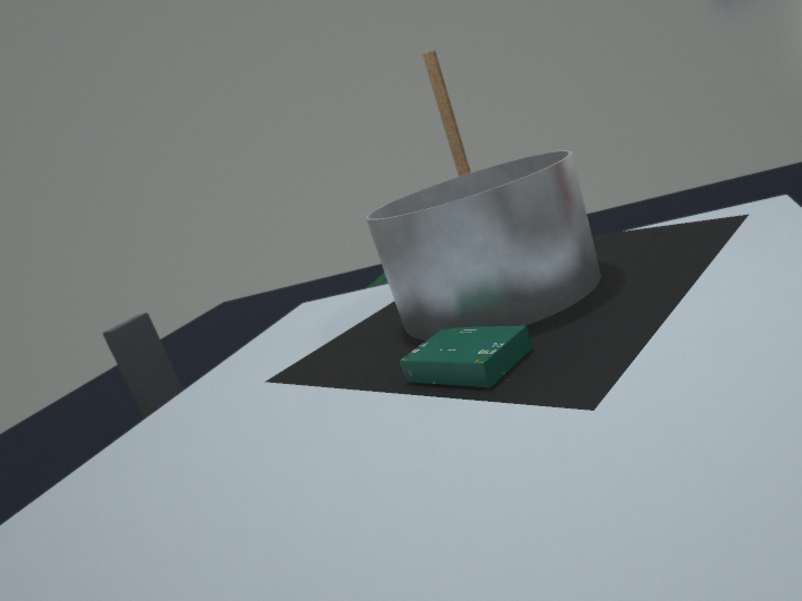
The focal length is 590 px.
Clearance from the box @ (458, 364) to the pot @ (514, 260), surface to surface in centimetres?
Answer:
2
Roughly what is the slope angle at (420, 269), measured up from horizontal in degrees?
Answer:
89
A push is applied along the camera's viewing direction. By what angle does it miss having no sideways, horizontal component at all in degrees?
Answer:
75
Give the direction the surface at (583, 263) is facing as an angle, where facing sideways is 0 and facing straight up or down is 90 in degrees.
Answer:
1
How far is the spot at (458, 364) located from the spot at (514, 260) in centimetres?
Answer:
14
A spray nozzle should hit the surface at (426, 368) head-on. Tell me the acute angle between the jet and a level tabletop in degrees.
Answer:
0
